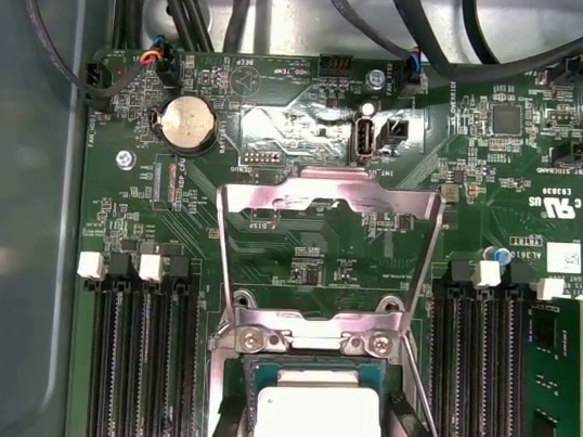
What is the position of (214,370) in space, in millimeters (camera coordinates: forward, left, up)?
(154, 28, -55)

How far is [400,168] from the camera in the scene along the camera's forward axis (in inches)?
6.51

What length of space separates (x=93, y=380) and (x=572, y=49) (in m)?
0.214

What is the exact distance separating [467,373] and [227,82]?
0.141 metres

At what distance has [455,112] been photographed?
6.62 inches

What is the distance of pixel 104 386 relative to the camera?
0.152 m

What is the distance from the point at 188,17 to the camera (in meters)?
0.183

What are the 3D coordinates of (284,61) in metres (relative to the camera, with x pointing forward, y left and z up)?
(0.169, 0.003, 0.061)

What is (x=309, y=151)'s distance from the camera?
0.543 ft

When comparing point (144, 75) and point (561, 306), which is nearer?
point (561, 306)

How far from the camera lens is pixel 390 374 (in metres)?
0.154

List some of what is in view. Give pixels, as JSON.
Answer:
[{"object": "cpu cover", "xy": [305, 194]}]

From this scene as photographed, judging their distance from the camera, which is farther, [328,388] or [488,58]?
[488,58]

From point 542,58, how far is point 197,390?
0.178 meters

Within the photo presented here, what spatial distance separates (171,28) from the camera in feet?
0.610

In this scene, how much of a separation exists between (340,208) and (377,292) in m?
0.034

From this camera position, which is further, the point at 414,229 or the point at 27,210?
the point at 414,229

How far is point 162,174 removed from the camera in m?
0.164
